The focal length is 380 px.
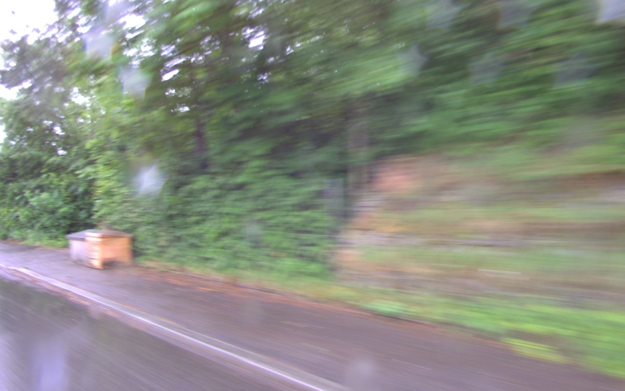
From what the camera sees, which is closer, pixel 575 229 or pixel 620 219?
pixel 620 219

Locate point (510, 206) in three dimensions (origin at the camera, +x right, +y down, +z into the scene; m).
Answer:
(2.24, 0.13, 4.50)

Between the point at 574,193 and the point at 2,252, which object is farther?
the point at 2,252

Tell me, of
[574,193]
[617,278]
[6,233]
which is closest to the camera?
[617,278]

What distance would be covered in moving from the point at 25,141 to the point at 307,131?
44.6 ft

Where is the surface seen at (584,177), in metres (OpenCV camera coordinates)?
(2.84, -0.18, 4.22)

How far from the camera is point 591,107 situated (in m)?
4.69

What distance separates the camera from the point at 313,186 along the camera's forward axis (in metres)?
6.07

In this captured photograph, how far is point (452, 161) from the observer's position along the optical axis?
17.5 ft

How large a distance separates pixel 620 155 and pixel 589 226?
0.87m

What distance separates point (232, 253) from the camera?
7.52 metres

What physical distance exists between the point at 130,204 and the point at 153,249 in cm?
140

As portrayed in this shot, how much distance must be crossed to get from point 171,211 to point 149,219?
865 millimetres

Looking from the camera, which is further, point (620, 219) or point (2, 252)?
point (2, 252)

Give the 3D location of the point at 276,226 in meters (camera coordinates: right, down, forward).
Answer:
(-0.69, 0.58, 7.18)

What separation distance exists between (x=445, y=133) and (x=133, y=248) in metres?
8.32

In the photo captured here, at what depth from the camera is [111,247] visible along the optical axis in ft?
28.3

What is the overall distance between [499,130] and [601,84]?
3.61 feet

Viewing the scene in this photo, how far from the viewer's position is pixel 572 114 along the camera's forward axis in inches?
175

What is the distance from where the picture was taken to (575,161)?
428 centimetres

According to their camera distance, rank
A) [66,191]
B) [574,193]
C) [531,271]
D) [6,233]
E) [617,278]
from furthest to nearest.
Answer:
[6,233] > [66,191] > [574,193] > [531,271] > [617,278]

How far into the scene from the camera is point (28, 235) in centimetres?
1463

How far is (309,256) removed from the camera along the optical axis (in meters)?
6.20
